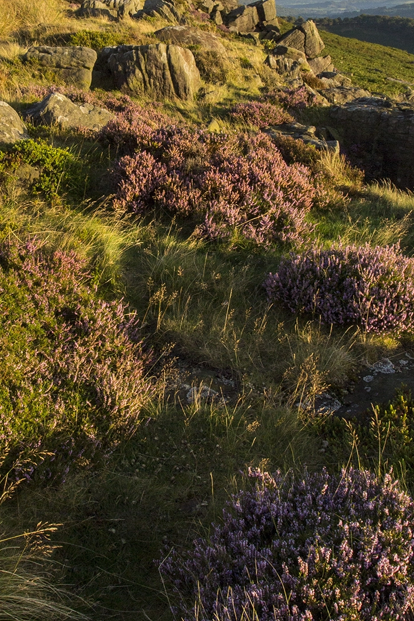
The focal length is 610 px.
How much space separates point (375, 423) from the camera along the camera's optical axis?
203 inches

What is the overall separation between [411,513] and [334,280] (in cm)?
304

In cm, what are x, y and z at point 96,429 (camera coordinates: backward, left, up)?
(-464, 83, -83)

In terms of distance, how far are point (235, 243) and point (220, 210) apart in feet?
1.52

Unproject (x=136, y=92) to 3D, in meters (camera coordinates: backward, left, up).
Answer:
(-12.85, 1.54, 4.84)

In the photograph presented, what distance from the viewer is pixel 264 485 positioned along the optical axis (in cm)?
419

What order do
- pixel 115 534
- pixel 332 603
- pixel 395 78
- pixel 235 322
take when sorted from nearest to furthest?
pixel 332 603 → pixel 115 534 → pixel 235 322 → pixel 395 78

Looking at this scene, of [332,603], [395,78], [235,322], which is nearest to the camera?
[332,603]

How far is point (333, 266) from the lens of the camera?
6.67m

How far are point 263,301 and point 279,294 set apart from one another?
0.19 meters

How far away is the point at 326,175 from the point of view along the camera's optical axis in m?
9.78

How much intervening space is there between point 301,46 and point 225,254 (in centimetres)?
2788

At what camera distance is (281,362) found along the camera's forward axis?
19.3 ft

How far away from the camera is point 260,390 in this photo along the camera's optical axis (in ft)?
18.2

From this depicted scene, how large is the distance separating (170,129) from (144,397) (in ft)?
17.1

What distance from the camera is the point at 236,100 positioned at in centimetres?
1433

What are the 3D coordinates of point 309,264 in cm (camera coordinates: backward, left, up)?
(-671, -105, 55)

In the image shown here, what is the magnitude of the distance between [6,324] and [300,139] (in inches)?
279

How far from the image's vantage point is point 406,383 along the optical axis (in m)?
5.77

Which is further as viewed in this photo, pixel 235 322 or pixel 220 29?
pixel 220 29

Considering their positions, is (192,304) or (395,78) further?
(395,78)

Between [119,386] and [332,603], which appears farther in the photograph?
[119,386]

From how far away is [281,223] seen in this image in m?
8.00
